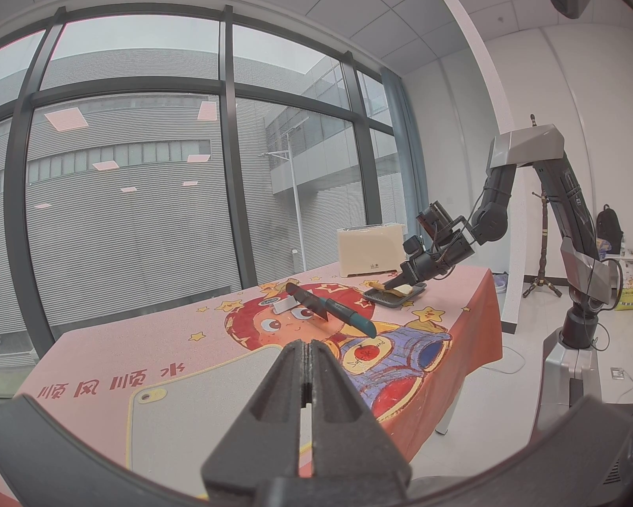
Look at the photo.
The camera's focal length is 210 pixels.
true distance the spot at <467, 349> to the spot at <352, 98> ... 243.6 centimetres
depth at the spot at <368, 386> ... 25.0 centimetres
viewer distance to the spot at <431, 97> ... 204.3 centimetres
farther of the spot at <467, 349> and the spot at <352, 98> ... the spot at <352, 98>
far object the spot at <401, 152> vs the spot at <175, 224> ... the spot at <401, 152>
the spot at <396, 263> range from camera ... 69.2 centimetres
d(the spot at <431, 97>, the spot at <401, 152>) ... 93.2 centimetres
